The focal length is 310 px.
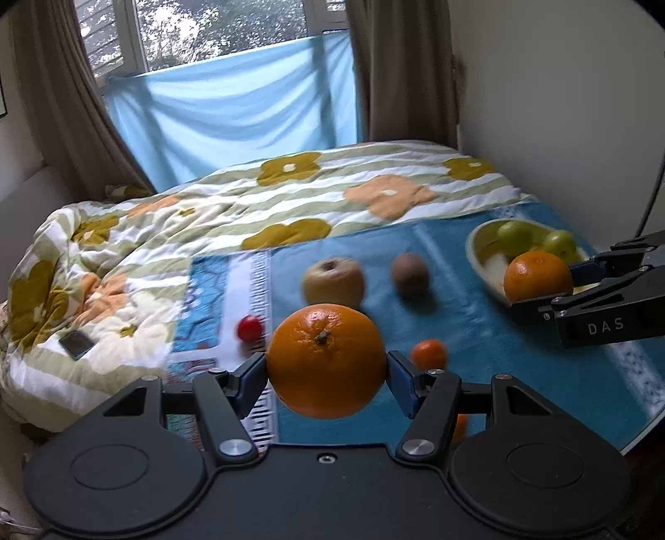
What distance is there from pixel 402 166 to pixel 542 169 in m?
0.559

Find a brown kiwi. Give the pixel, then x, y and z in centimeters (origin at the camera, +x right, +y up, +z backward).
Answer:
(410, 274), at (9.4, 1.6, -34.8)

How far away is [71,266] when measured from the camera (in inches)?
29.34

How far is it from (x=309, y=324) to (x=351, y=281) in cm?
19.0

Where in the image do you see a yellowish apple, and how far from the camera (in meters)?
(333, 281), 0.317 meters

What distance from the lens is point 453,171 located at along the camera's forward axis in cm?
103.1

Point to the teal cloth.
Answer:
[499, 353]

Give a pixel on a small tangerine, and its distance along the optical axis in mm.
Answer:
(429, 354), 267 mm

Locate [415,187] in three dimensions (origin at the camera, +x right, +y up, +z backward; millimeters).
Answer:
(288, 332, -958)

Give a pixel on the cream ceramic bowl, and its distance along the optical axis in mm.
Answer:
(478, 249), 385 mm

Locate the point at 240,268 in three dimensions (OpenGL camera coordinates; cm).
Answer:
(-12.7, 2.9, -44.3)

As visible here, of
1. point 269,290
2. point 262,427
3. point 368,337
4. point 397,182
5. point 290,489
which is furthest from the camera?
point 397,182

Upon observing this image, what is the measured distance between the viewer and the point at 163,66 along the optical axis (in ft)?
3.531

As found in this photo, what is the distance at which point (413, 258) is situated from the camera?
36.3cm

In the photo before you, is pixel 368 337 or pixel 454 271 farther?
pixel 454 271

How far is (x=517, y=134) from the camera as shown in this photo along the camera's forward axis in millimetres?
966

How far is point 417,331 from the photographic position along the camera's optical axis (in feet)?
1.062

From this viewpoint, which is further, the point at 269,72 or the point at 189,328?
the point at 269,72

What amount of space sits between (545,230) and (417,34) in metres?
1.329

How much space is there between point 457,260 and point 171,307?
0.632 m

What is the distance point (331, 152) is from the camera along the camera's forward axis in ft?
3.993

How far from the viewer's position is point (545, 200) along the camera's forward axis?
94.3 cm

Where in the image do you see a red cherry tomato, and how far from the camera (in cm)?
(249, 328), 33.1 cm
